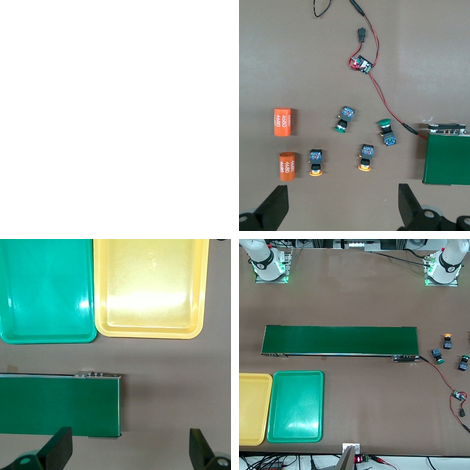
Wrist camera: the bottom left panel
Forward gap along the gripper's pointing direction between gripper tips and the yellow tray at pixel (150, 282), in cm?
~36.1 centimeters

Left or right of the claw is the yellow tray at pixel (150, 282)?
right

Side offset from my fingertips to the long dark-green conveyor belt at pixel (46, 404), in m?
left by 0.228 meters

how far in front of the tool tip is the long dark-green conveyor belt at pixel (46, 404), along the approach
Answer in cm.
~31.7 centimeters

